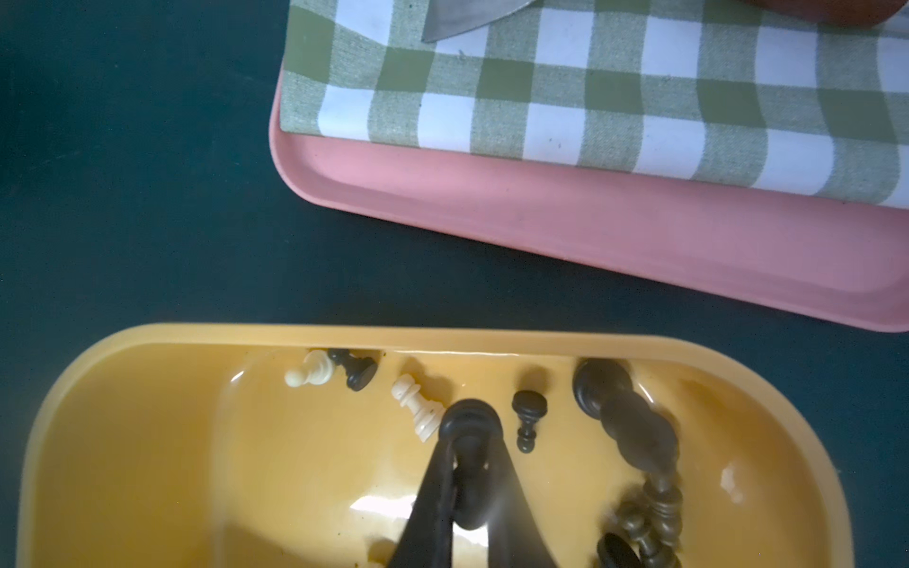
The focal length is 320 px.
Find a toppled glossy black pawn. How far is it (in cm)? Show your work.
Pixel: (528, 403)
Opposite edges: (529, 390), (529, 452)
Size in the image = 452 − 390 = 62 px
Actual size ≈ 2.8 cm
Distance = focal length × actual size ÷ size in the image = 320 × 2.8 ÷ 62 = 14.5 cm
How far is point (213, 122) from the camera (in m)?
0.182
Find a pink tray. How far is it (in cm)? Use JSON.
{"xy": [803, 255], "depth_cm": 13.7}
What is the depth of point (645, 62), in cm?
14.4
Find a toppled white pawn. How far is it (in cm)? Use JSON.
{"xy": [317, 369], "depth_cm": 15.5}
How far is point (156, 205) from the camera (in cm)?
18.4
